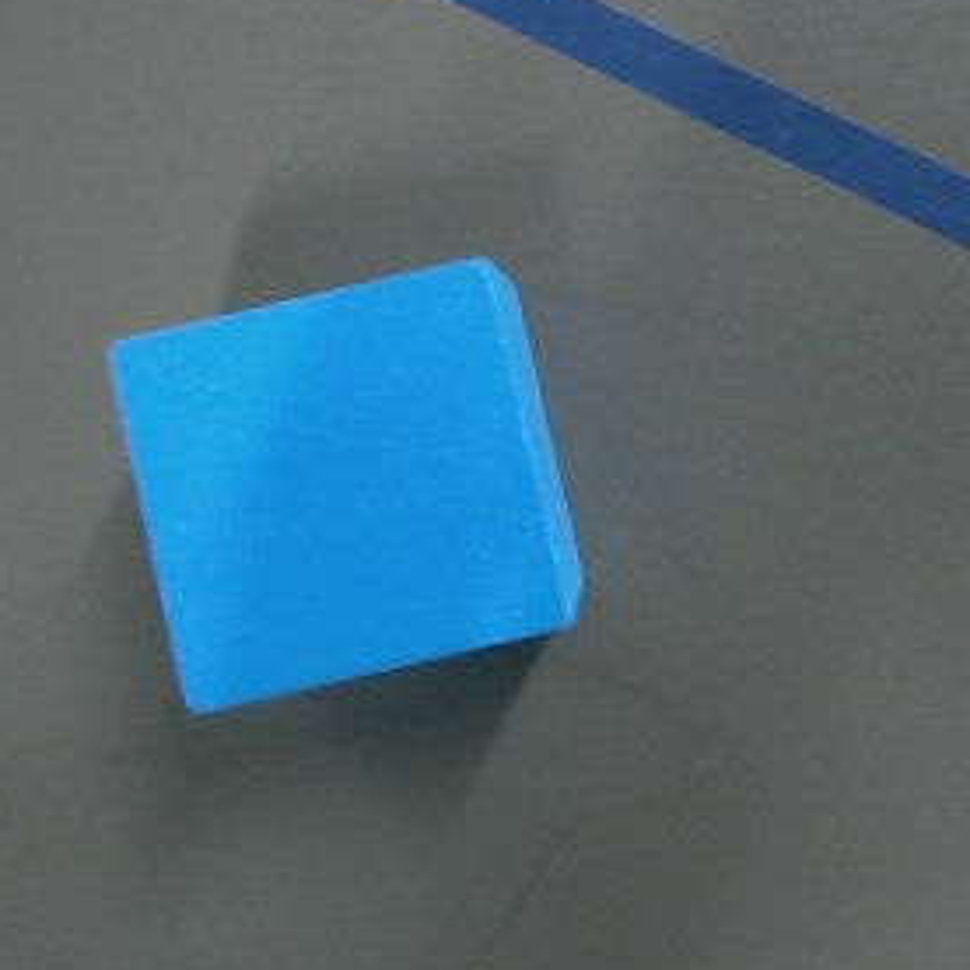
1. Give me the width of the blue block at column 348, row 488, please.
I'd put it at 51mm.
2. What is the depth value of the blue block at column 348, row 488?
About 203mm.
